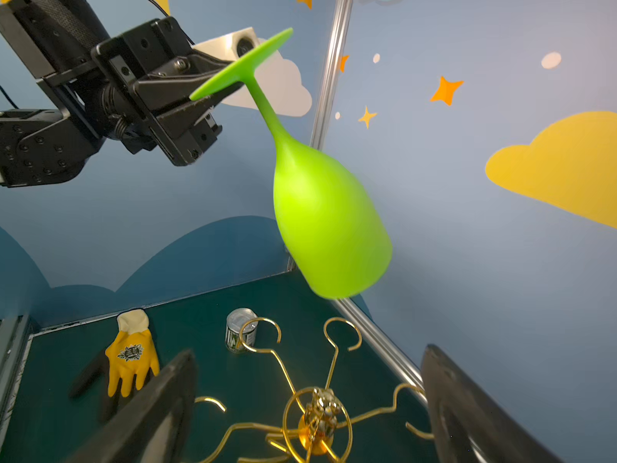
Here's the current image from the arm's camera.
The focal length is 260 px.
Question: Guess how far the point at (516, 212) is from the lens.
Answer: approximately 44.3 centimeters

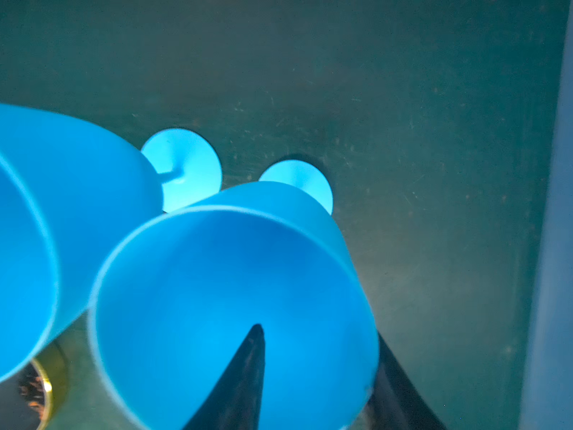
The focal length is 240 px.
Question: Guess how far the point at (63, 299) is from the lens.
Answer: approximately 7.9 centimeters

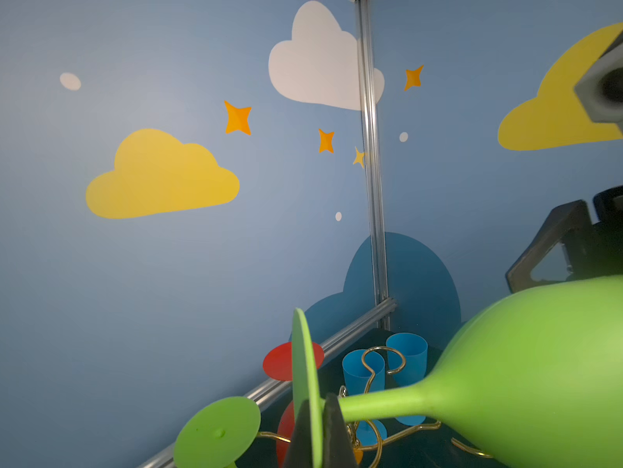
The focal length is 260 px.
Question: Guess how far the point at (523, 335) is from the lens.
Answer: approximately 9.2 centimeters

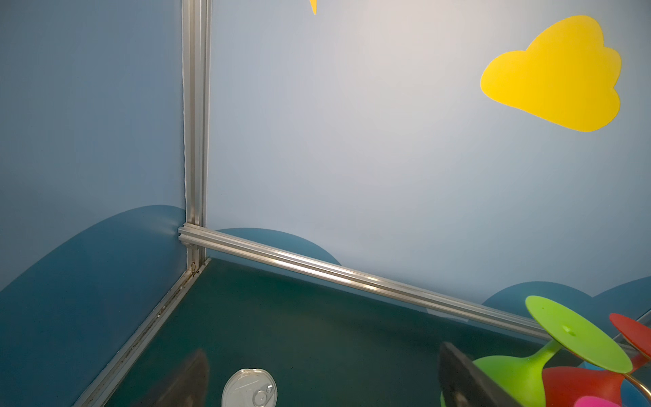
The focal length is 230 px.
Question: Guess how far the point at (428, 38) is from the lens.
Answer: approximately 36.4 centimeters

